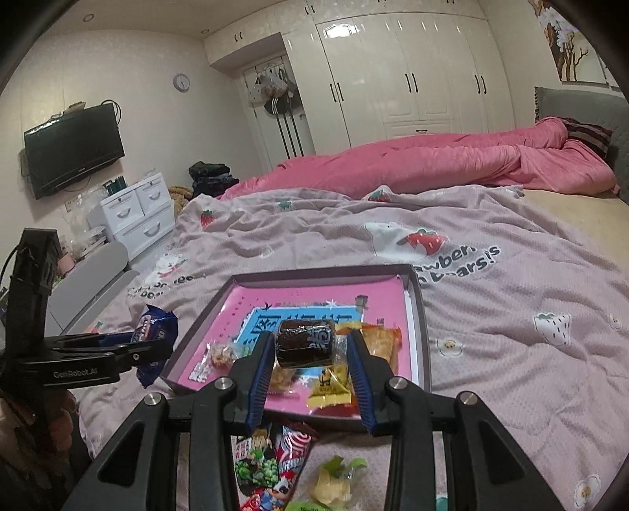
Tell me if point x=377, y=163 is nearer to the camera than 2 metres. Yep.
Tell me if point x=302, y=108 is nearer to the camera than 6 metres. Yep.
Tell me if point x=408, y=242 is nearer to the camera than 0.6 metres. Yep.
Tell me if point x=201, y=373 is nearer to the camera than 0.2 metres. Nope.
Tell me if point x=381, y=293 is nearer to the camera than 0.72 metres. Yep.
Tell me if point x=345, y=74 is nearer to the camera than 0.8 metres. Nope.
